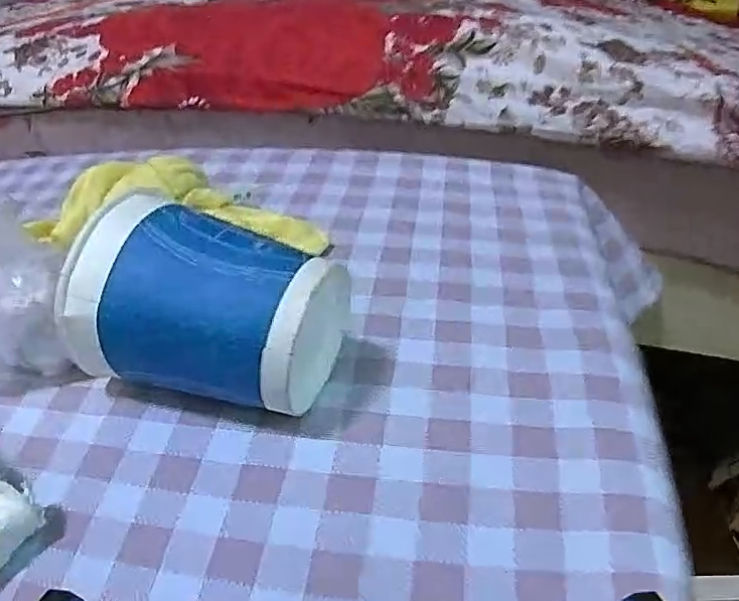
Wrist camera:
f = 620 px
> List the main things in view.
A blue and white container lying on its side, a yellow cloth, a clear plastic bag, part of a white object, a checkered tablecloth on a table, and floral bedding behind it.
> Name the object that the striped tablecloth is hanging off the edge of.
The cloth is checkered, not striped; it hangs off a table.
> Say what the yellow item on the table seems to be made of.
It seems to be made of soft fabric.
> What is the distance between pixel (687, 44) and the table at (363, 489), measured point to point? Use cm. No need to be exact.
About 59 centimeters
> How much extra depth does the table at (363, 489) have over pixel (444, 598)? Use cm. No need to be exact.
About 3 centimeters
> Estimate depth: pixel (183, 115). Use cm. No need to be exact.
About 45 centimeters
